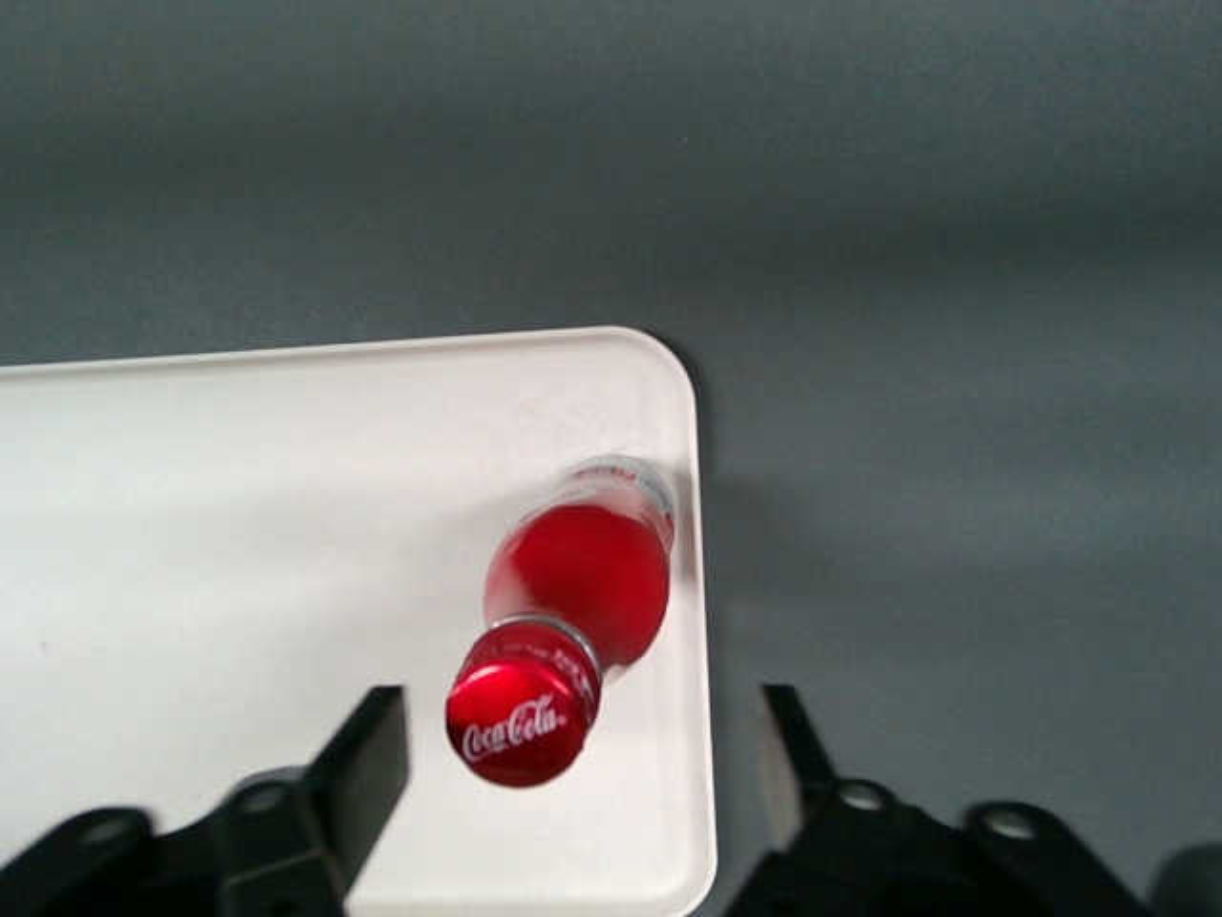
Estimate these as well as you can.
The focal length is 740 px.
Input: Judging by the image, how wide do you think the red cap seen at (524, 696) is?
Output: 2.7 centimeters
